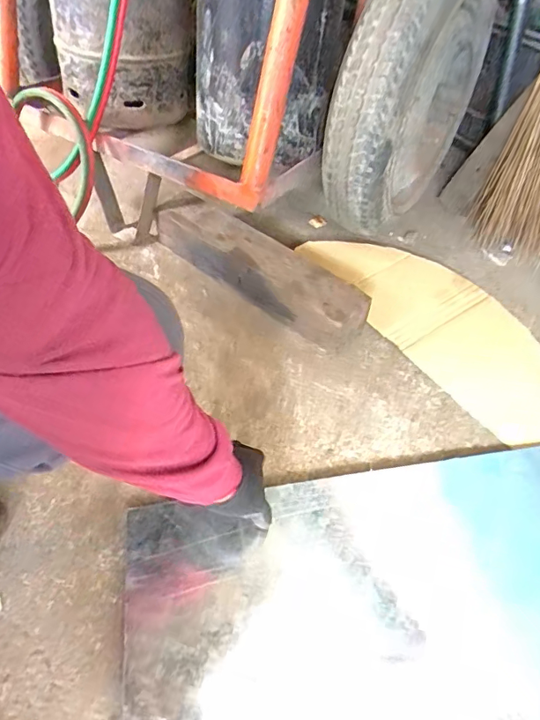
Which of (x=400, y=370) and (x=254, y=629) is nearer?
(x=254, y=629)

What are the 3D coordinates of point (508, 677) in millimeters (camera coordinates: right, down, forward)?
(273, 364, 602)

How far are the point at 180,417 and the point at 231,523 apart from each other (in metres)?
0.286

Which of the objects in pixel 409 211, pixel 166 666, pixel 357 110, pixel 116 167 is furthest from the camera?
pixel 116 167

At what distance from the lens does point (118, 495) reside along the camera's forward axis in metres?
0.644

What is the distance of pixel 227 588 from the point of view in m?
0.579

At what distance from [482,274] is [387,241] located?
189 millimetres

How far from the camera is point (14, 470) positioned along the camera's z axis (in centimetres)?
39.7

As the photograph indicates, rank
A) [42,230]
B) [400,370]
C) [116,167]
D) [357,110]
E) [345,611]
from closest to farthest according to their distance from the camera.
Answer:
1. [42,230]
2. [345,611]
3. [357,110]
4. [400,370]
5. [116,167]

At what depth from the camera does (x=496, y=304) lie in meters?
0.903

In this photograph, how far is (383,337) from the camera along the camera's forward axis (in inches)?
32.87

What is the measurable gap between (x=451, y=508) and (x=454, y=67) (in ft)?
2.278

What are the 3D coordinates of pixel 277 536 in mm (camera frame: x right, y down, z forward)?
(9, 214, 611)

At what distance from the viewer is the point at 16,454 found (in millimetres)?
392

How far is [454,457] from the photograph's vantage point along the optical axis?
0.705 metres

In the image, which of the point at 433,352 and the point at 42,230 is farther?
the point at 433,352

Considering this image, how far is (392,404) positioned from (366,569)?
24.7 cm

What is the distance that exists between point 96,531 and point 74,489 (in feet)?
0.233

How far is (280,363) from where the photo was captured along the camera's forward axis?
2.619 ft

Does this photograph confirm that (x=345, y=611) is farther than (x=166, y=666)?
Yes

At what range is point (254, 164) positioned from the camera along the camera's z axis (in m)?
0.729

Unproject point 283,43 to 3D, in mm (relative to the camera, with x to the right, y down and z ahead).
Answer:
(19, -458, 689)

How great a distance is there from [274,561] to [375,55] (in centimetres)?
66.4
